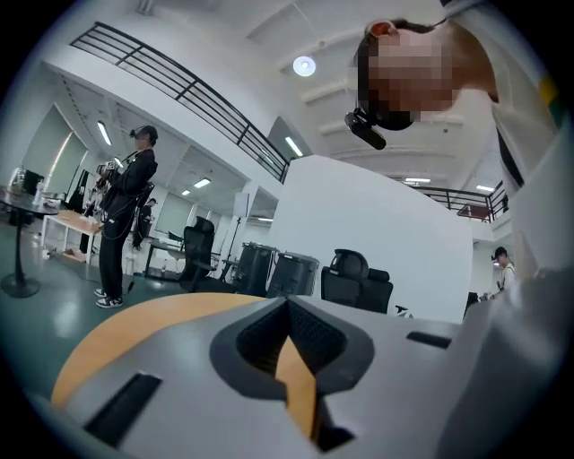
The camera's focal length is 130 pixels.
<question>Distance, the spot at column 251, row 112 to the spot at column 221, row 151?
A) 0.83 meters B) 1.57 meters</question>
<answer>B</answer>
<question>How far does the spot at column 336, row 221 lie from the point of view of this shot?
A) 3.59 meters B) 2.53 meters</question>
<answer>B</answer>
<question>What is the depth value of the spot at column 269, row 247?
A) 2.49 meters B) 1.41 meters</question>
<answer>A</answer>
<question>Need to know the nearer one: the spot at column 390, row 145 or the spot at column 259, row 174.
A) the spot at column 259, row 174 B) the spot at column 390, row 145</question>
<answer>A</answer>
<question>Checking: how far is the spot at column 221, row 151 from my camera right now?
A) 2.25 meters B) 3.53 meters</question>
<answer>A</answer>
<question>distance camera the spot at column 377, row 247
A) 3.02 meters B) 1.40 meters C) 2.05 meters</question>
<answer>C</answer>
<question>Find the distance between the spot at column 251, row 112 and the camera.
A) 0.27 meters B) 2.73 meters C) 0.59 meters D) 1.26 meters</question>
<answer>B</answer>
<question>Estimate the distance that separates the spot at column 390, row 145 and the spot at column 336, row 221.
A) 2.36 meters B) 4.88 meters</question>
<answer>B</answer>
